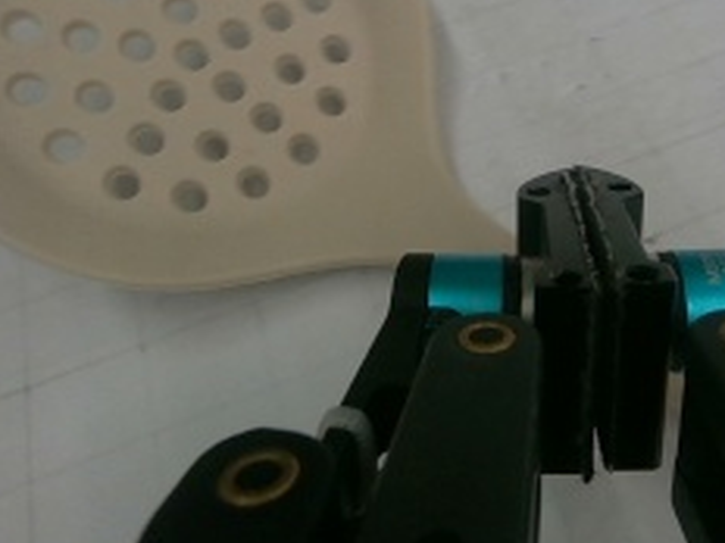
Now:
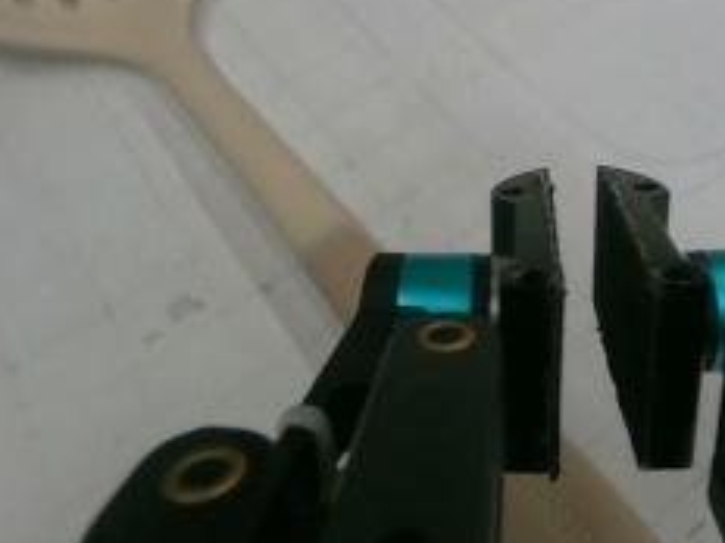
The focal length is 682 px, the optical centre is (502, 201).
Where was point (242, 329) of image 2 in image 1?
hidden
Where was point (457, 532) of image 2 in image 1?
on the gripper
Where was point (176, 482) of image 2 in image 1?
on the gripper
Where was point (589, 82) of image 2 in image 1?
out of view
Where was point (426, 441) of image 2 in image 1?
on the gripper
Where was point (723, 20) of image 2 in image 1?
out of view
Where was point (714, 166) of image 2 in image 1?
out of view
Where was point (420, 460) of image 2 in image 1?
on the gripper
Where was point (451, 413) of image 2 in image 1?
on the gripper
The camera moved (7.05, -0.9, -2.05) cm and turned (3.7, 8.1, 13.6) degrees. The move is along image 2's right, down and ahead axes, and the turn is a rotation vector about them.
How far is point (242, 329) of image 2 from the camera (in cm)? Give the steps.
Same point in image 1: hidden, so can't triangulate
Estimated depth ≈ 16.2 cm
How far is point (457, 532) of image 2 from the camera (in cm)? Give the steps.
Same point in image 1: it moves with the camera, so can't triangulate
Estimated depth ≈ 4.6 cm
